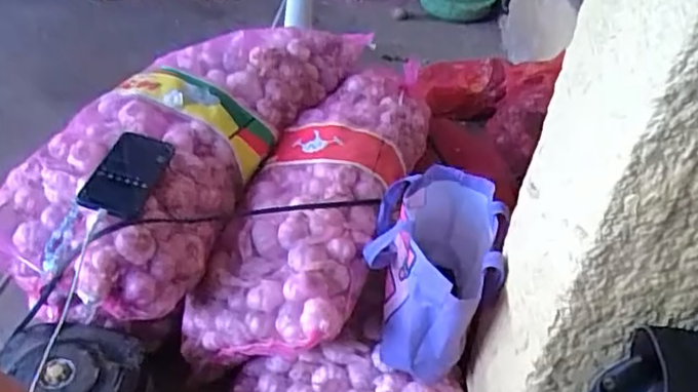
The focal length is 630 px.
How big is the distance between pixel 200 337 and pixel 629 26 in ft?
2.335

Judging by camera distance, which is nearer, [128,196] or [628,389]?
[628,389]

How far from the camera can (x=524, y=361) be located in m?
0.687

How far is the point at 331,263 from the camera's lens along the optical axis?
33.72 inches

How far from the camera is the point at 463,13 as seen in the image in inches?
89.47

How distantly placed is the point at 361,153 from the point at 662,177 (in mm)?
549

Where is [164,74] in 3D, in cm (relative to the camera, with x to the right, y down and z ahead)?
(-31.1, -20.5, 106.5)

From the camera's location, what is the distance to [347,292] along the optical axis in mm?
864

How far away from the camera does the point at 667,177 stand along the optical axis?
493 millimetres

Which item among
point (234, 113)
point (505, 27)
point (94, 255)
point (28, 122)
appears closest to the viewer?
point (94, 255)

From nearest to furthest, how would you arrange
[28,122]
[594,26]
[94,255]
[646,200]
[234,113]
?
[646,200] → [594,26] → [94,255] → [234,113] → [28,122]

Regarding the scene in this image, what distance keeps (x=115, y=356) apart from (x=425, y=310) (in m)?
0.418

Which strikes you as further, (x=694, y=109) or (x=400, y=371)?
(x=400, y=371)

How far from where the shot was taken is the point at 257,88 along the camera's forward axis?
1124 millimetres

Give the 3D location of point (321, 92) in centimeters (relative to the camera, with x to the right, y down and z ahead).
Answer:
(-5.2, -19.7, 120.1)

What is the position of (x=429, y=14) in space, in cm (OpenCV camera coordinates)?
(29.7, -66.8, 232.6)

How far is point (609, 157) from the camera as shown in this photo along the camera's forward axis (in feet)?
1.709

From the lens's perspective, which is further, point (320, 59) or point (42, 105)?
point (42, 105)

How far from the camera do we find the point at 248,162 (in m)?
1.029

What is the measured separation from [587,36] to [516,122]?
86.3 cm

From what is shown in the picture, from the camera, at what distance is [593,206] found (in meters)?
0.537

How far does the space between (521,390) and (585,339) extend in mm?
111

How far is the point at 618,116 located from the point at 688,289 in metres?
0.180
